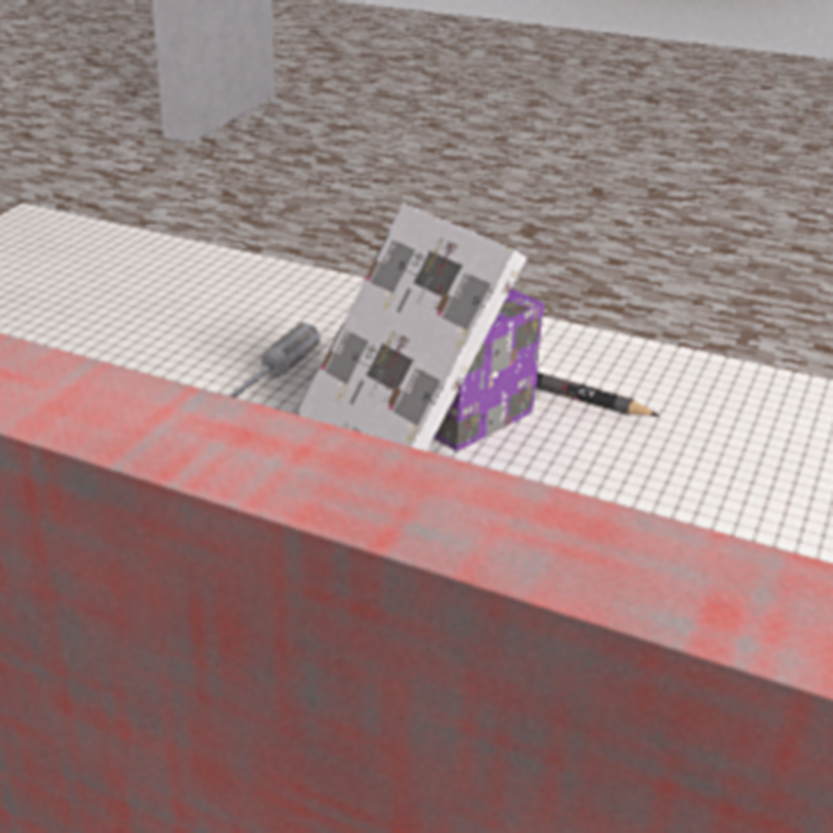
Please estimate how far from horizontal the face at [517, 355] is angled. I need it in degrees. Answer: 90
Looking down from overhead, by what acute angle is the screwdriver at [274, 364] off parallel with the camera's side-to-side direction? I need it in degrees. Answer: 63
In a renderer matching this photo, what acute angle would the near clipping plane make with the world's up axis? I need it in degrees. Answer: 32
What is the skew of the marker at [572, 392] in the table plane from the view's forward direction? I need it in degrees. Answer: 63
